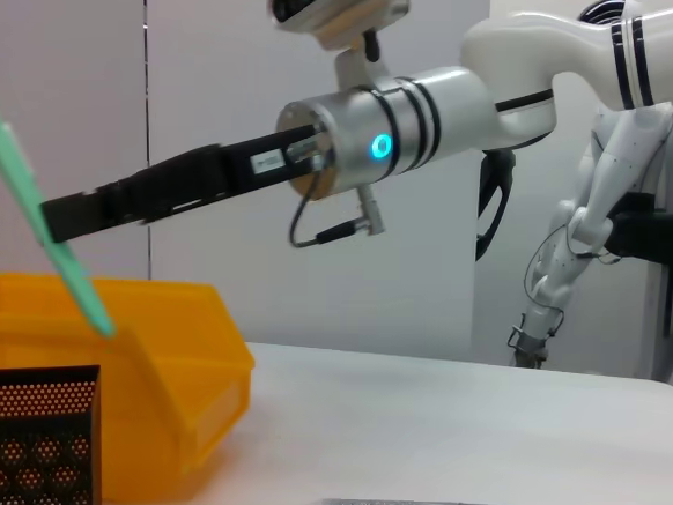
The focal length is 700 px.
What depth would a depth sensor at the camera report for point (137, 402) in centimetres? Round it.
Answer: The depth is 42 cm.
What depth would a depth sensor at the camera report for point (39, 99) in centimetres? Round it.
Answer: The depth is 86 cm.
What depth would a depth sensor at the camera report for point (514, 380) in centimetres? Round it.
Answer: The depth is 72 cm.
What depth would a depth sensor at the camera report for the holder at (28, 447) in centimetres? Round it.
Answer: The depth is 30 cm.
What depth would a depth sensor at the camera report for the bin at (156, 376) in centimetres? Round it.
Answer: The depth is 42 cm.
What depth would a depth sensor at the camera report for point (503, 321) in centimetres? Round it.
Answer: The depth is 254 cm.
